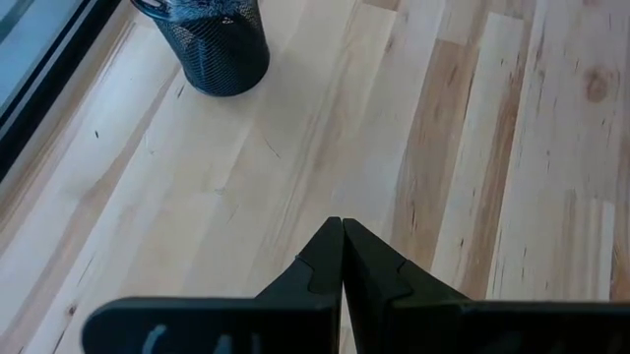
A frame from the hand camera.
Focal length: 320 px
Report the depth value at point (530, 152).

Approx. 10.7 inches.

please estimate depth for point (181, 293)

Approx. 9.4 inches.

What's the z-distance of point (533, 265) from the camera?

Approx. 9.6 inches.

